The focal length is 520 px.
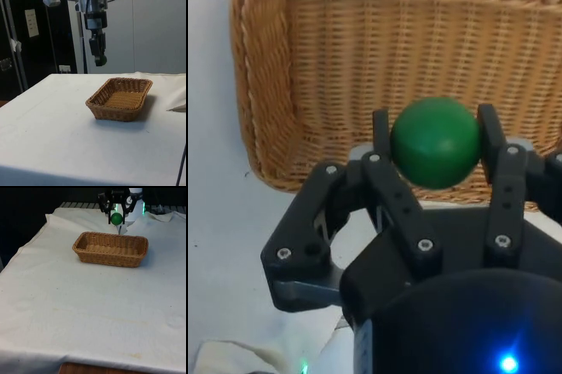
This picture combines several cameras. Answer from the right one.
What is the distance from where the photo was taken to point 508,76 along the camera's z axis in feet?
1.401

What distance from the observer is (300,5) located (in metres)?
0.382

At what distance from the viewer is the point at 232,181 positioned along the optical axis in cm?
51.0

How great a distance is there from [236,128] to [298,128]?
0.060m

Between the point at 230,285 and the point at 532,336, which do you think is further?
the point at 230,285

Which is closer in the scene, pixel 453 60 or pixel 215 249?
pixel 453 60

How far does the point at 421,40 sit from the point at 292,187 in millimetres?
158

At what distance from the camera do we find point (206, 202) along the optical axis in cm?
52.8

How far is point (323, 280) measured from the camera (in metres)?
0.151

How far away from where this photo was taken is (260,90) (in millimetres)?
384

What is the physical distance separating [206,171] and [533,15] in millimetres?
321

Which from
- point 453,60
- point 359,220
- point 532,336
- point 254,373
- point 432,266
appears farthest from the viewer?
point 254,373

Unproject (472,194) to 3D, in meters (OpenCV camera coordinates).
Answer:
(0.085, 0.007, 0.453)

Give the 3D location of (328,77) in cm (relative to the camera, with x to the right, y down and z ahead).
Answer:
(-3.8, -8.9, 42.2)

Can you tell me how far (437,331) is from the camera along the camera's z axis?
0.109 metres

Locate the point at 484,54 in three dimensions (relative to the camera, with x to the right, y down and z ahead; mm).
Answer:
(87, -104, 414)

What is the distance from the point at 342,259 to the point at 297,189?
0.161m

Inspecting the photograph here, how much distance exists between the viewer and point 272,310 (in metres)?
0.648

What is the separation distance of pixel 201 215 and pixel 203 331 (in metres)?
0.214

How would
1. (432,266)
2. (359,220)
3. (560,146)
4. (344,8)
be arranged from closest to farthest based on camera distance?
(432,266) < (344,8) < (560,146) < (359,220)

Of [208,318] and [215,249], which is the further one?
[208,318]

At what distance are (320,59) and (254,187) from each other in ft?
0.537

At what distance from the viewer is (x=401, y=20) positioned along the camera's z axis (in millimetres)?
392
